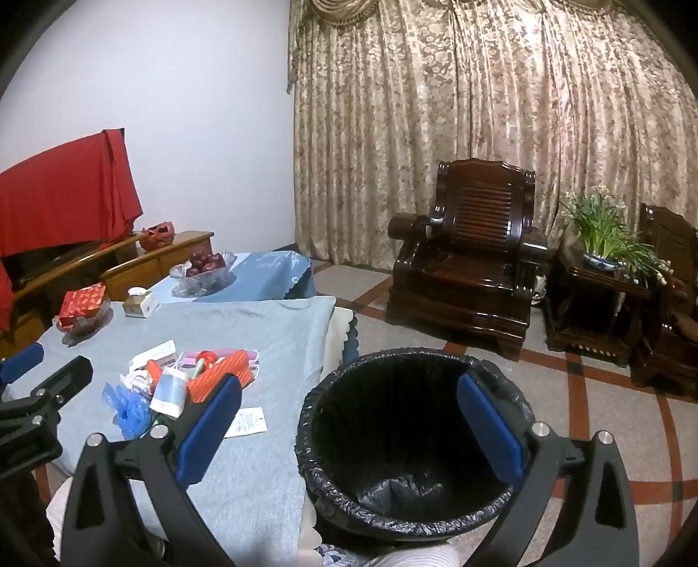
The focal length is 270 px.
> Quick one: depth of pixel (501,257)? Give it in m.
about 1.55 meters
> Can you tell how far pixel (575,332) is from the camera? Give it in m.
about 1.10 meters
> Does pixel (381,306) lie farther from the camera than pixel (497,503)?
yes
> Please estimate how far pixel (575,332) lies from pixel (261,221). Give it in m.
about 2.66 meters
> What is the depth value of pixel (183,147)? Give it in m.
about 1.52 meters
